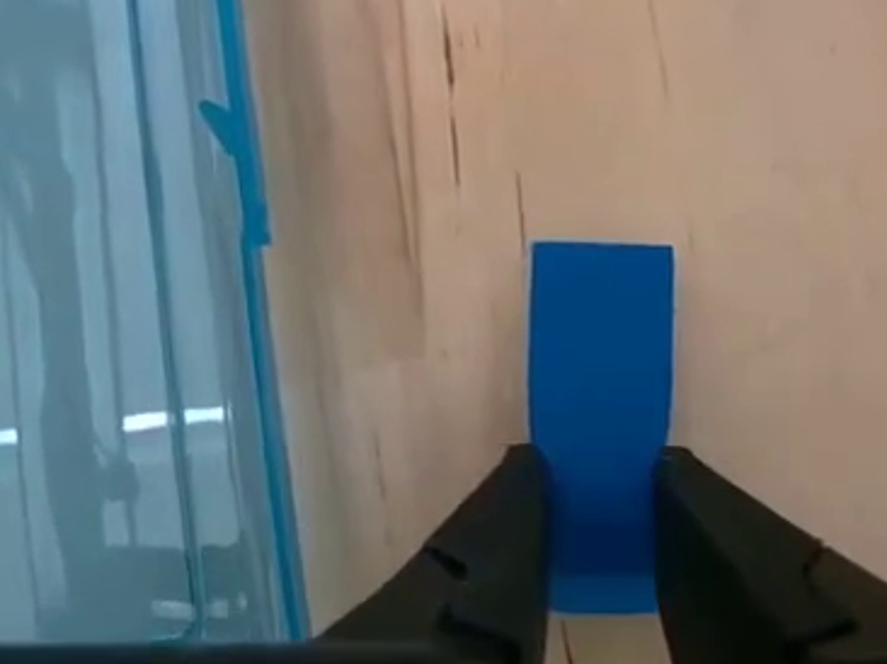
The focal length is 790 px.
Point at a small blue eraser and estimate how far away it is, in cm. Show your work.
Location: (599, 304)
Edge pixels: (601, 245), (601, 611)
Size in pixels = 611 - 245 = 366 px
Actual size ≈ 4.2 cm
Distance = focal length * actual size / size in pixels = 790 * 4.2 / 366 = 9.1 cm
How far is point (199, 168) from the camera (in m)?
0.091
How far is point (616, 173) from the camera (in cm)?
9.9
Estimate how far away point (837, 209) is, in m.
0.099
